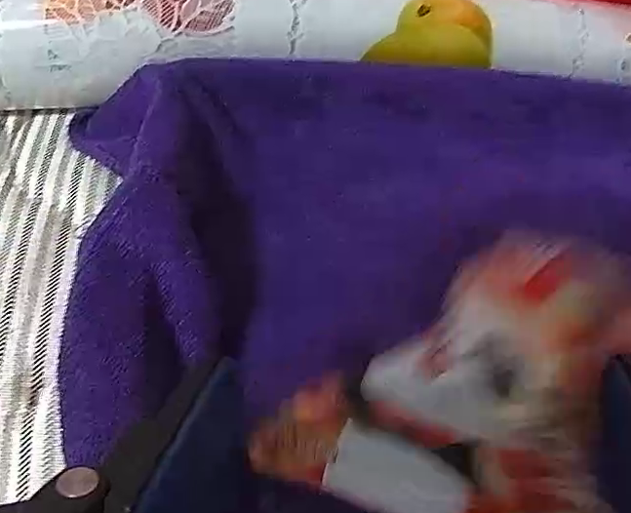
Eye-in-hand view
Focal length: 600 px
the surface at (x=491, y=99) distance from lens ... 0.237 meters.
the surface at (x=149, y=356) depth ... 0.157 meters.
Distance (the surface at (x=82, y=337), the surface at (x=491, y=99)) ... 0.183 meters.
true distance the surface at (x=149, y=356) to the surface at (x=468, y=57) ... 0.167 meters.
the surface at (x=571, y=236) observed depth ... 0.230 meters.
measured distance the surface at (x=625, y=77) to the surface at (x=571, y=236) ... 0.082 meters.
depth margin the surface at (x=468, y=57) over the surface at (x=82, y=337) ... 0.078 meters.
